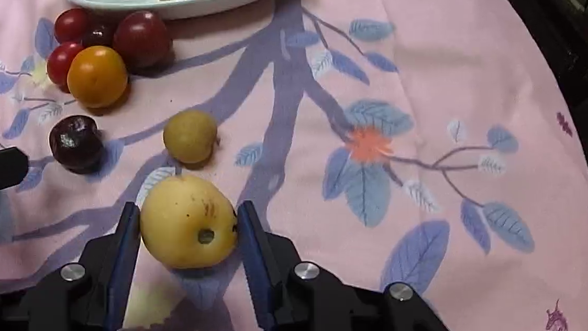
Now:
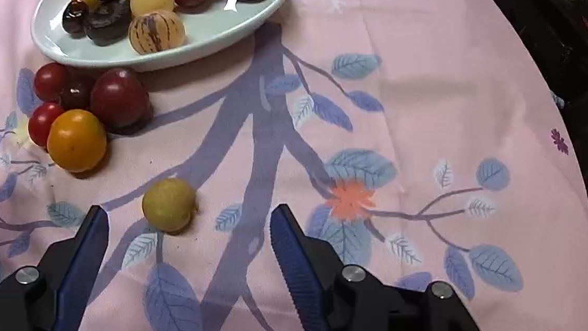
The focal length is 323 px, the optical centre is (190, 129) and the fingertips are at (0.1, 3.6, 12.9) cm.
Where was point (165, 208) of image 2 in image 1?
[189, 133]
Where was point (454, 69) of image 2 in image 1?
[465, 44]
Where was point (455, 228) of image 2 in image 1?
[469, 182]
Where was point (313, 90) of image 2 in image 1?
[331, 47]
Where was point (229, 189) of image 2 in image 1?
[250, 129]
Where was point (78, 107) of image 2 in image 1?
[101, 44]
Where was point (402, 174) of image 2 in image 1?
[418, 127]
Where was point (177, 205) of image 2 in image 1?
[200, 132]
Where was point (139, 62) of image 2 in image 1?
[165, 6]
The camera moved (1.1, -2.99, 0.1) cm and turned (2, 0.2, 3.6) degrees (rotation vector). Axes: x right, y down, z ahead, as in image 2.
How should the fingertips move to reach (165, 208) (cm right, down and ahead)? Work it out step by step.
Same point in image 1: (189, 133)
Lens distortion: small
Corrected for the turn = (189, 133) rotated by (-2, -0.2, -3.6) degrees = (188, 144)
Shift in y = 144 - 208 = -64 px
Pixels from centre = 144 - 129 = 15 px
Depth = (focal length × move down - pixels from centre × move ahead) / shift = (323 × (-2.99) - 15 × 0.1) / (-64) = (-965.77 - 1.5) / (-64) = -967.27 / (-64) = 15.1 cm
Right of the camera = (x - centre x) × depth / focal length = (165 - 190) × 15.1 / 323 = -1.2 cm
Down from the camera = (y - centre y) × depth / focal length = (208 - 129) × 15.1 / 323 = 3.7 cm
Offset = (right, down, depth) - fingertips = (-1.2, 3.7, 15.1) - (0.1, 3.6, 12.9) = (-1.3, 0.1, 2.2) cm
Would closing now pinch that exact spot? no
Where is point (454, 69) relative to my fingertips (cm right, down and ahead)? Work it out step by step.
Same point in image 1: (465, 44)
Lens distortion: too large to triangulate
Depth ≈ 18.7 cm
Right of the camera ≈ 20.7 cm
Down from the camera ≈ -4.7 cm
Offset = (right, down, depth) - fingertips = (20.7, -4.7, 18.7) - (0.1, 3.6, 12.9) = (20.6, -8.3, 5.8) cm
Would closing now pinch that exact spot? no
